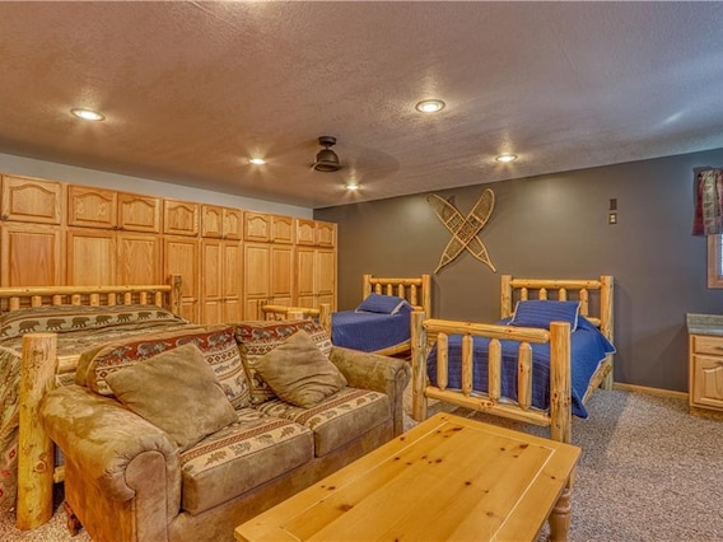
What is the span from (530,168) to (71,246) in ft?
14.0

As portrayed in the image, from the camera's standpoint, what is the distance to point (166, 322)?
3466mm

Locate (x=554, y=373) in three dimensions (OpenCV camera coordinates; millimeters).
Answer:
(1136, 602, 2260)

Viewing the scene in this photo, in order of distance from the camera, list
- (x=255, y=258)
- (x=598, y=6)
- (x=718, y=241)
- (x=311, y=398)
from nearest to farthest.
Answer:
(x=598, y=6)
(x=311, y=398)
(x=718, y=241)
(x=255, y=258)

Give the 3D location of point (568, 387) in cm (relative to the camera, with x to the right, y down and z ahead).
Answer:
(121, 68, 225)

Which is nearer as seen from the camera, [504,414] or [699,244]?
[504,414]

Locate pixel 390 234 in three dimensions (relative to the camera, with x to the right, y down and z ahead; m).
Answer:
(0.40, -0.50, 5.38)

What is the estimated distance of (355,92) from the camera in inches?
89.6

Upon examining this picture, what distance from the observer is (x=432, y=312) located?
16.3 feet

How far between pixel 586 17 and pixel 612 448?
2.48m

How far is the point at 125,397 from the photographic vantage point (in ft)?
5.59

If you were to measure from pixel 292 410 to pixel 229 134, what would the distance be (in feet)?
6.83

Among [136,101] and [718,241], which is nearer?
[136,101]

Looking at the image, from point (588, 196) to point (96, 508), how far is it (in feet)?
14.3

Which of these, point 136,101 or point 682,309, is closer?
point 136,101

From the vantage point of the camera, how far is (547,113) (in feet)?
8.34

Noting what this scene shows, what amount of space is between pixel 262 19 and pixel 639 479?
297 cm

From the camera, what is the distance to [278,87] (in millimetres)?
2236

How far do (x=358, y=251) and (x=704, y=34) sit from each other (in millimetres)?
4430

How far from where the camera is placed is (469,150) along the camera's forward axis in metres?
3.32

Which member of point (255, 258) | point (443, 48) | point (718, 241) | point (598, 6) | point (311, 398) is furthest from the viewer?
point (255, 258)

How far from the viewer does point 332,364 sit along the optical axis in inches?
98.4

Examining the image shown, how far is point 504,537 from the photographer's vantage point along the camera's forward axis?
43.2 inches
